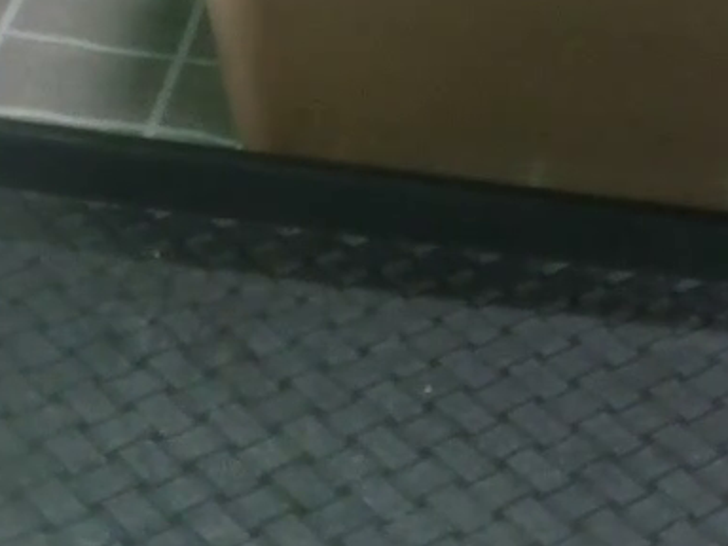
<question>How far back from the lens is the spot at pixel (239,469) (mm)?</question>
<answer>About 322mm.</answer>
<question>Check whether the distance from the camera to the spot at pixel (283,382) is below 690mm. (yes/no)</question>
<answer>Yes.</answer>
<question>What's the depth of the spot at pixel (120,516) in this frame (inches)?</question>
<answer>About 12.2in.</answer>
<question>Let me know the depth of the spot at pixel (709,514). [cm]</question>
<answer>About 32.1cm.</answer>
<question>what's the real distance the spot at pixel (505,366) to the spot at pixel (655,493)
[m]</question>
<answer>About 0.045m.</answer>
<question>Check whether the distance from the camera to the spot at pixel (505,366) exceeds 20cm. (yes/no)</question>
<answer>Yes.</answer>
